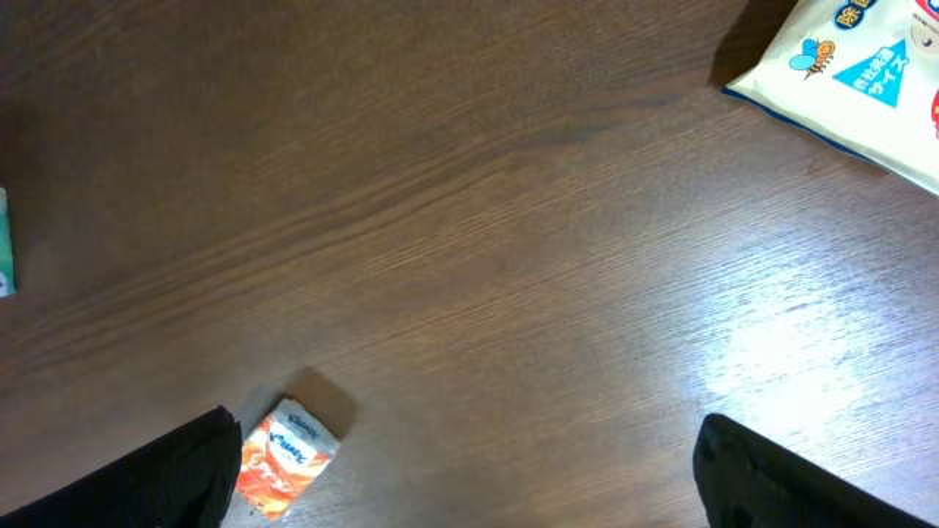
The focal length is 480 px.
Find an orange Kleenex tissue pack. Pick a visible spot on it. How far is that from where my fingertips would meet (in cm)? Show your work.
Where the fingertips would meet: at (464, 437), depth ~ 9.5 cm
Orange Kleenex tissue pack: at (291, 448), depth ~ 33.4 cm
Ahead = object depth - fingertip depth = 33.4 - 9.5 = 23.9 cm
Right of the fingertips ~ -12.2 cm
Down from the fingertips ~ 9.6 cm
Distance = sqrt(ahead**2 + right**2 + down**2) = sqrt(23.9**2 + (-12.2)**2 + 9.6**2) = 28.5 cm
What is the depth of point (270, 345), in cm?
33.4
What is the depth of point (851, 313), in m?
0.299
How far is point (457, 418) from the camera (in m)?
0.338
